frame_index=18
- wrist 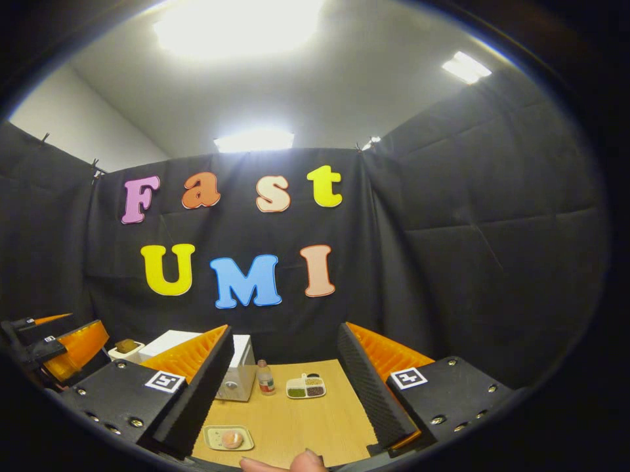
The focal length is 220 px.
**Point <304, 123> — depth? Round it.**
Point <304, 123> has a depth from the camera of 260cm.

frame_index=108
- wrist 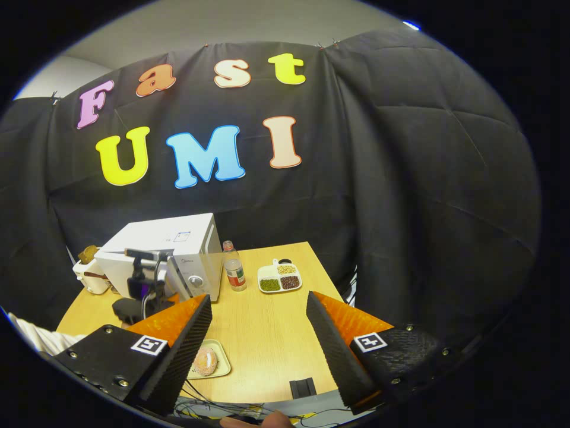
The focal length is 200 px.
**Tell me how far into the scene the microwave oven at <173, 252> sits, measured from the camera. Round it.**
The microwave oven at <173, 252> sits 43cm from the camera.

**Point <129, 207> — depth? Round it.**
Along the camera's viewing axis, point <129, 207> is 71cm out.

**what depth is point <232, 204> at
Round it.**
The depth of point <232, 204> is 87cm.

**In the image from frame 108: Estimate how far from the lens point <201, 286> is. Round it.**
Seen from the camera, point <201, 286> lies at a depth of 49cm.

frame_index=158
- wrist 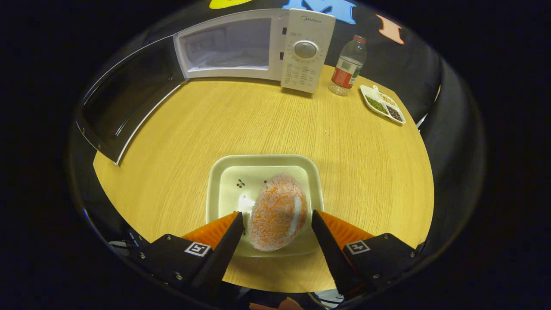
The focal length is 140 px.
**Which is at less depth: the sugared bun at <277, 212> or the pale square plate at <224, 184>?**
Measured from the camera, the closer of the sugared bun at <277, 212> and the pale square plate at <224, 184> is the sugared bun.

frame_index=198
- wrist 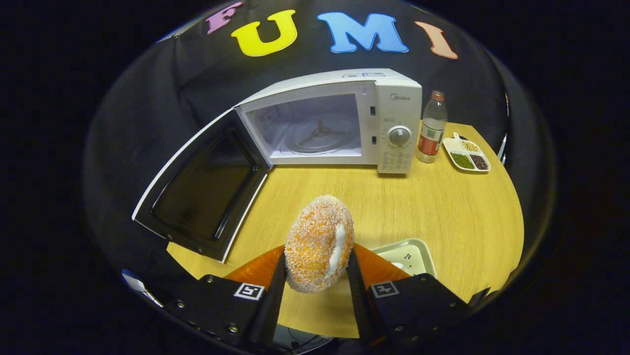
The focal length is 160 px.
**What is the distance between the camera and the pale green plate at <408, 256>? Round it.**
The distance between the lens and the pale green plate at <408, 256> is 21cm.

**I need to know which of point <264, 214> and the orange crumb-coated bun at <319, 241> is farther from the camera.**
From the camera's viewpoint, the farther of point <264, 214> and the orange crumb-coated bun at <319, 241> is point <264, 214>.

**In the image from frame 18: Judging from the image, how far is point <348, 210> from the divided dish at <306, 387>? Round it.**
The estimated distance from the divided dish at <306, 387> to point <348, 210> is 100cm.

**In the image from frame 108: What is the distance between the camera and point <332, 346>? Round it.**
The depth of point <332, 346> is 8cm.

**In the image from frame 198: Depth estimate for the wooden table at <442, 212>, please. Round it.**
By my estimate, the wooden table at <442, 212> is 24cm from the camera.

